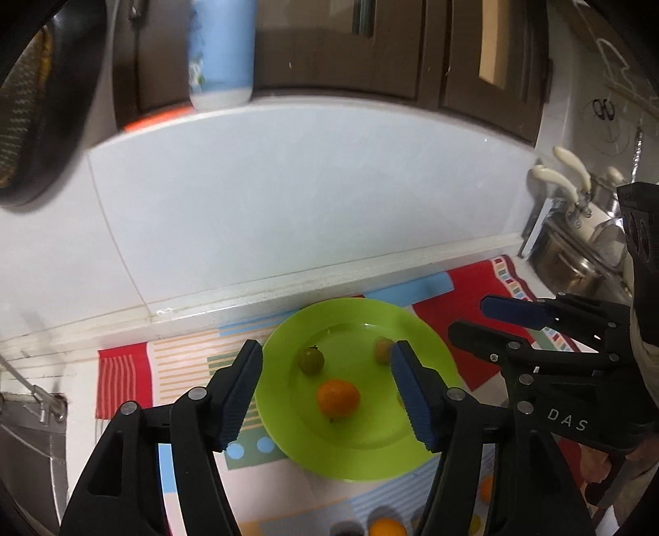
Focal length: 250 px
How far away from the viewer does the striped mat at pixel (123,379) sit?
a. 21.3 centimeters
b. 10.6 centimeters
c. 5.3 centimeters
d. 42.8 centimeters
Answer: a.
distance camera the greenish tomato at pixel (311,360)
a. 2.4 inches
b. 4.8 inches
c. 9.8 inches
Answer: c.
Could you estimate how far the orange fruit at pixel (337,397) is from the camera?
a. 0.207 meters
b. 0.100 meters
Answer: a.
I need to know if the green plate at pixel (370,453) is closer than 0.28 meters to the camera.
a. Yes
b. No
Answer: a.
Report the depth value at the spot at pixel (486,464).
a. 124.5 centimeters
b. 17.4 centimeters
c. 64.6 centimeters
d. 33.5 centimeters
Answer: b.
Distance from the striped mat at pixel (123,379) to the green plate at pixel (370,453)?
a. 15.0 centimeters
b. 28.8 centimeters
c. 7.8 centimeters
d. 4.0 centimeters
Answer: b.
